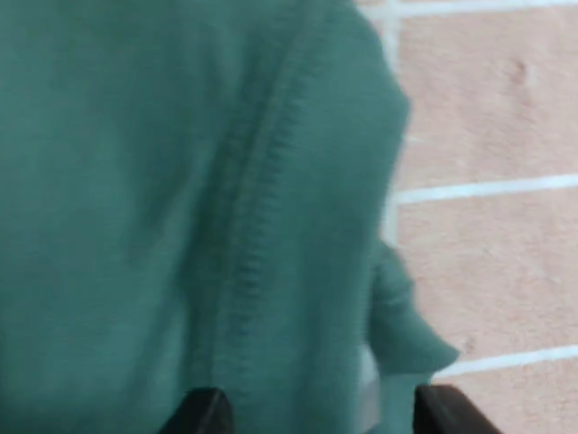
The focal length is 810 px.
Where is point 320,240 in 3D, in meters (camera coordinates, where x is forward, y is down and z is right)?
(0.138, 0.004, 0.005)

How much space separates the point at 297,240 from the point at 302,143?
0.02m

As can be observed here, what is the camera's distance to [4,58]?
13.3 cm

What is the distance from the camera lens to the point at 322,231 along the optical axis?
13.8cm

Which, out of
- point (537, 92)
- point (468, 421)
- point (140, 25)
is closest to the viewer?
point (468, 421)

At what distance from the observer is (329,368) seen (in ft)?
0.46

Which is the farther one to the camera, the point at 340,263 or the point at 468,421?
the point at 340,263

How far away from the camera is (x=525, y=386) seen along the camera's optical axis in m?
0.18

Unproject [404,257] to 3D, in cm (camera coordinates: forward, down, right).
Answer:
(17.6, 0.9, 2.5)

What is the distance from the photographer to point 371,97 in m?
0.14

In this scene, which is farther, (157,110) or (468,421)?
(157,110)

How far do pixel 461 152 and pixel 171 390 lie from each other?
8.2cm

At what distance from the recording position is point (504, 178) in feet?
0.59

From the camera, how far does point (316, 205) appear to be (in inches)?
5.43

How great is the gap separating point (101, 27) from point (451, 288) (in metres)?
0.09

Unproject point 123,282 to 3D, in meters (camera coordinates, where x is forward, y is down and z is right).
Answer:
(0.137, 0.011, -0.028)

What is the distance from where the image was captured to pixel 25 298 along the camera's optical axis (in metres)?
0.13

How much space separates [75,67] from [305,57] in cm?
3.8

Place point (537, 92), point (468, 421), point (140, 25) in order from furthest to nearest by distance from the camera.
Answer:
1. point (537, 92)
2. point (140, 25)
3. point (468, 421)

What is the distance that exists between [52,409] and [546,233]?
0.366 feet

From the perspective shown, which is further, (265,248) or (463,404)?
(265,248)

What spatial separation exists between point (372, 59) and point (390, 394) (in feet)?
0.24

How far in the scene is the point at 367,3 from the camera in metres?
0.17
